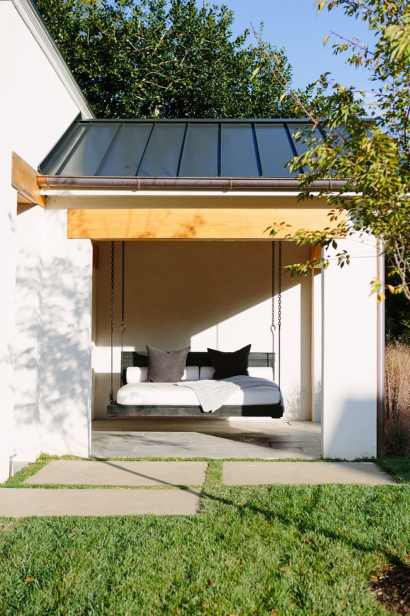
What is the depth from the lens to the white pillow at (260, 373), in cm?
719.9
